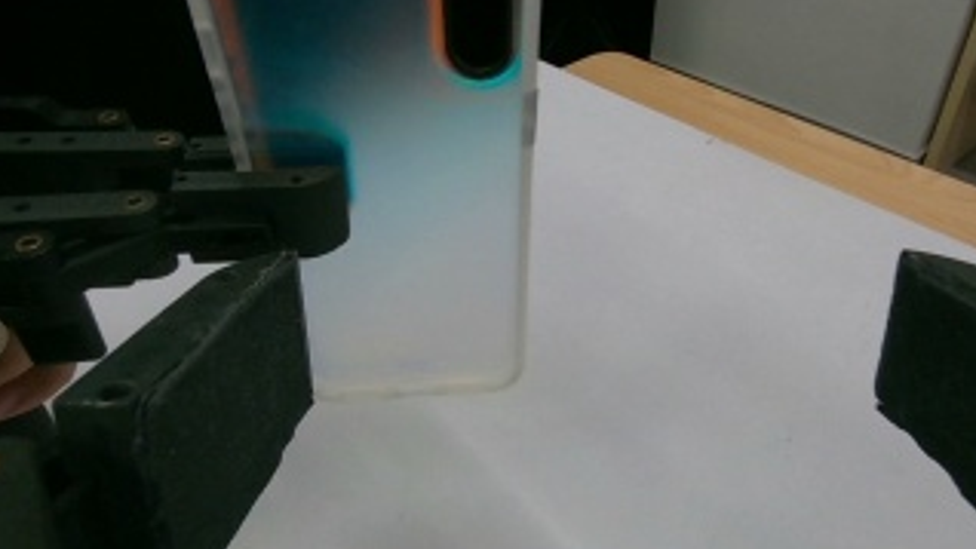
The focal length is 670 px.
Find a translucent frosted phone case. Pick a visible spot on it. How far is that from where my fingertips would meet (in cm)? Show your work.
Where the fingertips would meet: at (585, 277), depth ≈ 11.2 cm
Translucent frosted phone case: at (320, 1), depth ≈ 14.5 cm
Ahead = object depth − fingertip depth = 14.5 − 11.2 = 3.3 cm
Right of the fingertips ≈ -5.5 cm
Down from the fingertips ≈ -5.8 cm
Distance = √(ahead² + right² + down²) = √(3.3² + (-5.5)² + (-5.8)²) = 8.6 cm
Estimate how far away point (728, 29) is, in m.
1.620
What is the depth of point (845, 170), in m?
0.462
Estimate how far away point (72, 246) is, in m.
0.148
